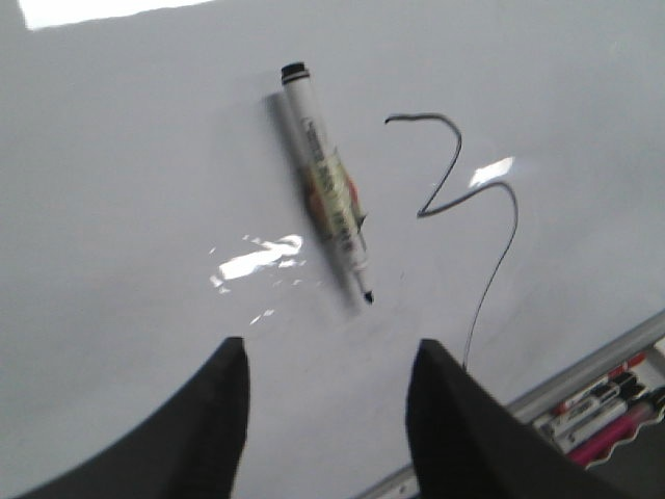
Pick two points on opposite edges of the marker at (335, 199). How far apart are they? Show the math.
Real size: about 13.5 cm
Endpoints: (297, 62), (365, 301)
Size in pixels = sqrt((365 - 297)^2 + (301 - 62)^2) = 248 px
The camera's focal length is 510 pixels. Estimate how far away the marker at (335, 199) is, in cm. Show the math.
Distance from the camera = focal length * real size / size in pixels = 510 * 13.5 / 248 = 27.8 cm
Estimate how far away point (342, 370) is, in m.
0.293
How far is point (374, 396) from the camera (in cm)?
30.2
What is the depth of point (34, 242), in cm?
22.6
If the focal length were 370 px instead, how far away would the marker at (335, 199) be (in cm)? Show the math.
Distance from the camera = focal length * real size / size in pixels = 370 * 13.5 / 248 = 20.1 cm
